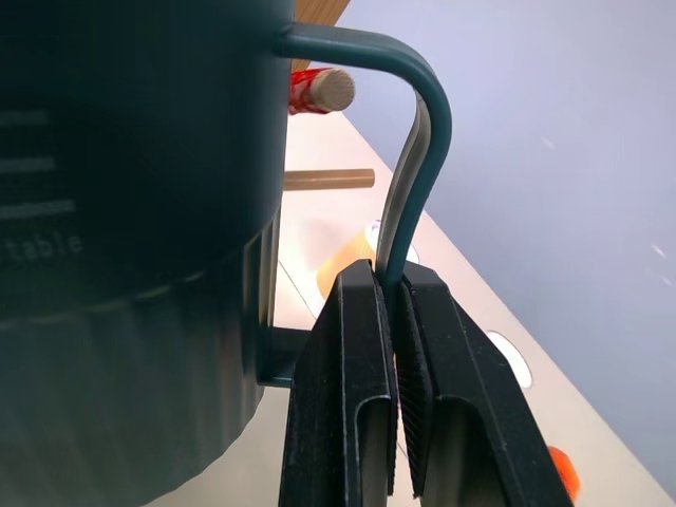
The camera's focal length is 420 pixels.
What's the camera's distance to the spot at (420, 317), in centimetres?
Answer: Its depth is about 7.0 cm.
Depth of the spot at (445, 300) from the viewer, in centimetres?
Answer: Around 7.4 cm.
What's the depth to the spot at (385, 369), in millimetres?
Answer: The depth is 62 mm.
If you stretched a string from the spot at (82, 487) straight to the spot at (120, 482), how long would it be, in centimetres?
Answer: Around 0.7 cm, point to point.
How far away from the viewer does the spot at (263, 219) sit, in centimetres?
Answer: Somewhere near 7.1 cm.
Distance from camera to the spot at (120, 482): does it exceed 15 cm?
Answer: no
